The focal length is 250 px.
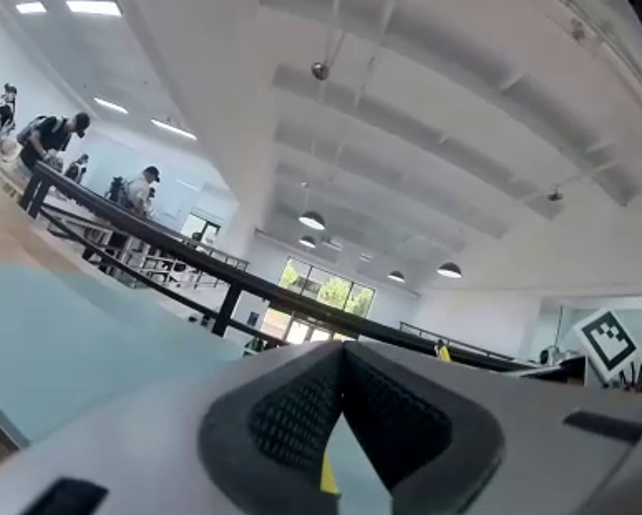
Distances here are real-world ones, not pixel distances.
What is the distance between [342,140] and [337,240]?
282.0 cm

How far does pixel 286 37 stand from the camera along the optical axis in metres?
2.408

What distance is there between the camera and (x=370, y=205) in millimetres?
5414

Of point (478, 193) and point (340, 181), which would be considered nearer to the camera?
point (478, 193)

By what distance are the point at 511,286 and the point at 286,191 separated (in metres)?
5.515

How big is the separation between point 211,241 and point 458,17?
5.332 metres

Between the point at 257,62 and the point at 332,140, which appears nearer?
the point at 257,62

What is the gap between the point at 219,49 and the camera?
1892mm

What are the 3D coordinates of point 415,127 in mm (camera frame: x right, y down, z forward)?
(1410, -1941, 3267)

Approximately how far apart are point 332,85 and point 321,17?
4.116ft

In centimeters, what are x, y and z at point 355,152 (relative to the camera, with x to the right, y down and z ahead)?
(61.4, -188.9, 419.5)

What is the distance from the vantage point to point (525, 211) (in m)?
3.719

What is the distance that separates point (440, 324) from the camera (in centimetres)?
550.5

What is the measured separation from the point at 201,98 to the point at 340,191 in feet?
11.939

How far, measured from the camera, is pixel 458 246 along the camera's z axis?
18.437 feet

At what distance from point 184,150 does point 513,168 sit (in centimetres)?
623.4

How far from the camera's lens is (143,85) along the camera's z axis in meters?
3.506

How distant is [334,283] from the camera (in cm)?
620.0

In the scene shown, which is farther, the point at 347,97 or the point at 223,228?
the point at 223,228

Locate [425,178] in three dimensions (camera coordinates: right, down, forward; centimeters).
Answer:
(187.8, -139.9, 410.8)

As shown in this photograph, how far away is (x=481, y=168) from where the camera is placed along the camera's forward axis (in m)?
3.361

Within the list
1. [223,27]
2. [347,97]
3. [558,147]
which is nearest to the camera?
[223,27]

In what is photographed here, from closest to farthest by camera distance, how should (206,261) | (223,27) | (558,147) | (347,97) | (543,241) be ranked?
1. (206,261)
2. (223,27)
3. (558,147)
4. (347,97)
5. (543,241)
